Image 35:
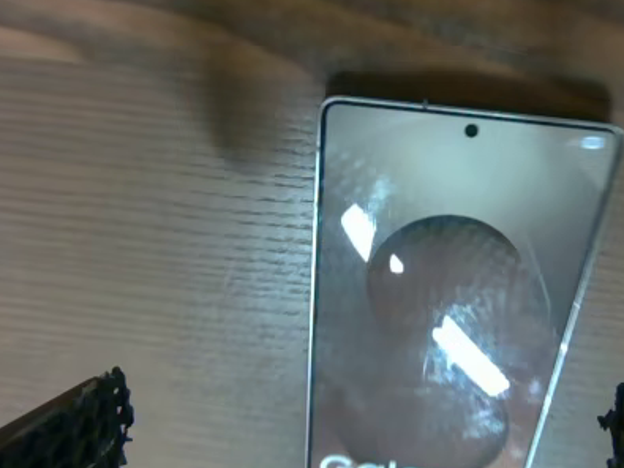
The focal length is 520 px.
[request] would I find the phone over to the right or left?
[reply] Right.
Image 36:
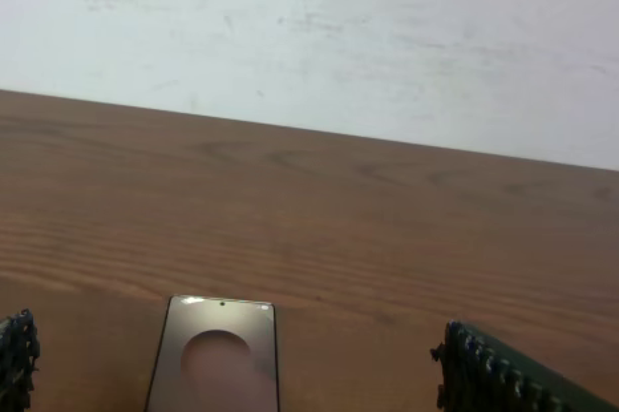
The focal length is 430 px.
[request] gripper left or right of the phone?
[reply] Right.
